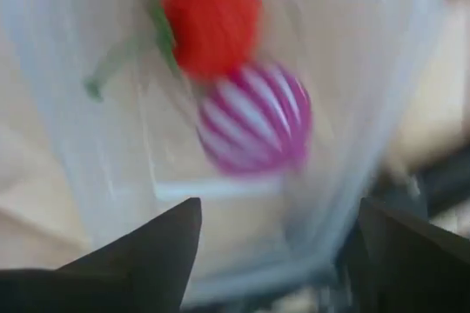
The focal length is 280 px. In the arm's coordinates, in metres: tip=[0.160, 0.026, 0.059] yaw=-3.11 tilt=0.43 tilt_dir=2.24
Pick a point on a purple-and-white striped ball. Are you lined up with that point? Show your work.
Purple-and-white striped ball: pixel (253, 121)
Going straight down, the gripper lands at: (264, 158)
Gap right in the picture ≈ -0.003 m
Gap up in the picture ≈ 0.018 m
Picture right, in the arm's axes = (cos(yaw), sin(yaw)) = (cos(-3.11), sin(-3.11)) = (-1.000, -0.032)
Picture up, in the arm's axes = (-sin(yaw), cos(yaw)) = (0.032, -1.000)
Move = gap right * picture right + gap up * picture up = -0.003 * (-1.000, -0.032) + 0.018 * (0.032, -1.000) = (0.004, -0.018) m
Goal = tip + move = (0.160, 0.026) + (0.004, -0.018) = (0.164, 0.008) m
Distance to move = sqrt(0.004^2 + (-0.018)^2) = 0.018 m
Lined up (within 0.02 m)? 0.018 < 0.02, so yes
